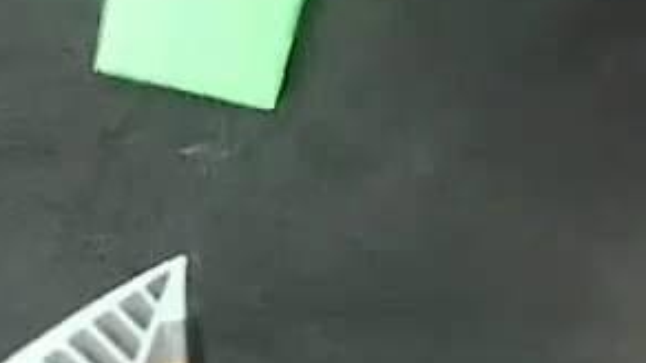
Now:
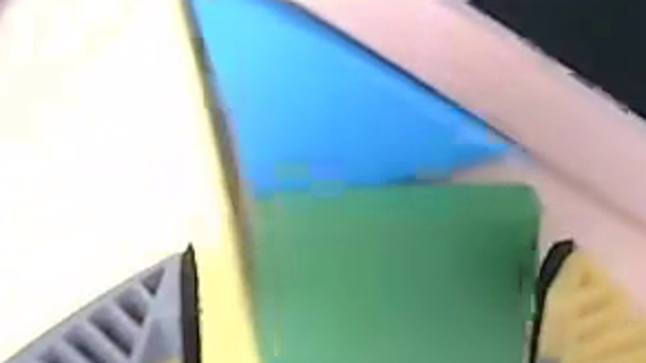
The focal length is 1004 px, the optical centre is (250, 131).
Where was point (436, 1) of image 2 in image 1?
out of view
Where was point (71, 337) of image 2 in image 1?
on the gripper
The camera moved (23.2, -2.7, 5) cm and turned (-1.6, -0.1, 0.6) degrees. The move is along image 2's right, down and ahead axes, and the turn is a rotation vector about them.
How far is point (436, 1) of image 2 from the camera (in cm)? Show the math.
Match in image 1: out of view, so can't triangulate
Depth by eye ≈ 12.3 cm
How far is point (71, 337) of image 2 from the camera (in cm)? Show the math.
Match in image 1: it moves with the camera, so can't triangulate
Depth by eye ≈ 10.8 cm
